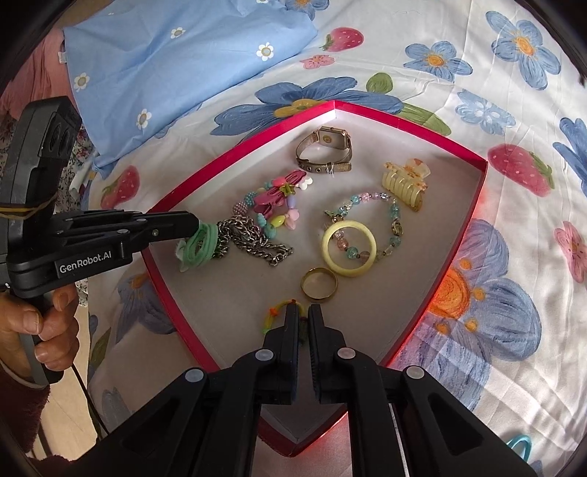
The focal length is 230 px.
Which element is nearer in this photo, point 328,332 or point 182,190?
point 328,332

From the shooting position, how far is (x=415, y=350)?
10.6cm

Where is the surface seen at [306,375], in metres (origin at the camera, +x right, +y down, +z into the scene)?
(0.005, 0.067, 0.109)

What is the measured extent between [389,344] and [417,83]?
16.32 inches

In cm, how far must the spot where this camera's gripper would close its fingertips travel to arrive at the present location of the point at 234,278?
5.5

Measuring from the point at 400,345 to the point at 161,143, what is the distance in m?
0.456

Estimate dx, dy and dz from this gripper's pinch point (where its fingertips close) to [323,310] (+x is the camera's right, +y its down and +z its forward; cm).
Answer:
(1.4, -0.1, 0.3)

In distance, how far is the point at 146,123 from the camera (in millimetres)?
338

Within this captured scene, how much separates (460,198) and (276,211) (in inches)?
6.56

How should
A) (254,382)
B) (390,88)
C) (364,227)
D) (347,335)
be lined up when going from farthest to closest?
(390,88) → (364,227) → (347,335) → (254,382)

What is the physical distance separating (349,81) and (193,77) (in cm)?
32.9

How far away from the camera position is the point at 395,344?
0.331 feet

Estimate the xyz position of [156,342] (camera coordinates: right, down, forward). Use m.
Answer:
(-0.094, 0.061, 0.121)

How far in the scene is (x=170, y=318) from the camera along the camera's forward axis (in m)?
0.118

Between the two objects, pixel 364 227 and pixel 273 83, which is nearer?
pixel 364 227

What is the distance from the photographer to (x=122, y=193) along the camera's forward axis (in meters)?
0.285

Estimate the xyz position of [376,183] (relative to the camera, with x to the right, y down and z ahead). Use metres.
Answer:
(0.070, -0.061, 0.186)

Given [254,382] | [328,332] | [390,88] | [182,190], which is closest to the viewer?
[254,382]

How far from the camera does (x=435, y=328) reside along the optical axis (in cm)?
11.0

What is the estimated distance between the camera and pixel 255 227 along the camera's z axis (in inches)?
6.69

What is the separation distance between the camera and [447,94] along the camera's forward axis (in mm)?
246

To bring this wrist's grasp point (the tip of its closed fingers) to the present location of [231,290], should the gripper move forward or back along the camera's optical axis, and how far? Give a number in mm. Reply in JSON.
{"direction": "forward", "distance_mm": 20}

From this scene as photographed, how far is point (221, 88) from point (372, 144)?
1.287 ft

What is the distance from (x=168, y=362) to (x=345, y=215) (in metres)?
0.163

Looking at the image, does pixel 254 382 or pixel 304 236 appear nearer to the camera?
pixel 254 382

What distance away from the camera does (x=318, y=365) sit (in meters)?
0.074

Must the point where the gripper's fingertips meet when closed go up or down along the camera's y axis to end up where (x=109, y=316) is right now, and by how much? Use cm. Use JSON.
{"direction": "down", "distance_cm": 3.9}
